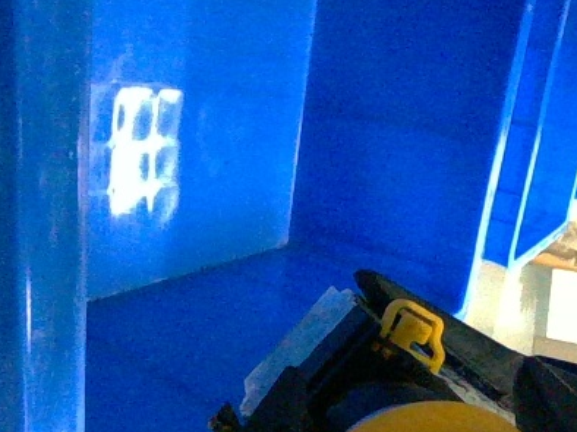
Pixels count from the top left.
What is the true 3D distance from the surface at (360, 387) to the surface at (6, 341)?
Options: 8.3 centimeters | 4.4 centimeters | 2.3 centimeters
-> 8.3 centimeters
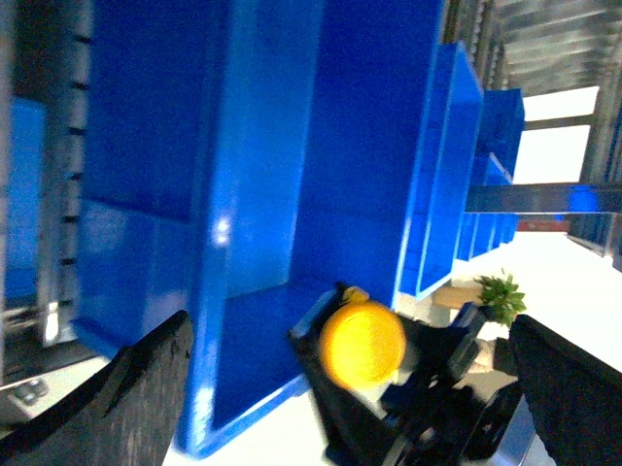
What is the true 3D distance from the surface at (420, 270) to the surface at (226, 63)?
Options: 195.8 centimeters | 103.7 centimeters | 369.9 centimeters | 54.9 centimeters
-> 54.9 centimeters
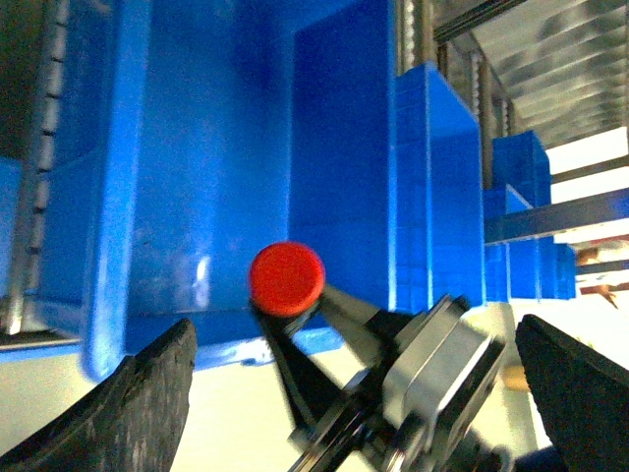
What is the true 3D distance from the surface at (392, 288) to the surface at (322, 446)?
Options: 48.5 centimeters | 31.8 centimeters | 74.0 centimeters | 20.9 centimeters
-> 31.8 centimeters
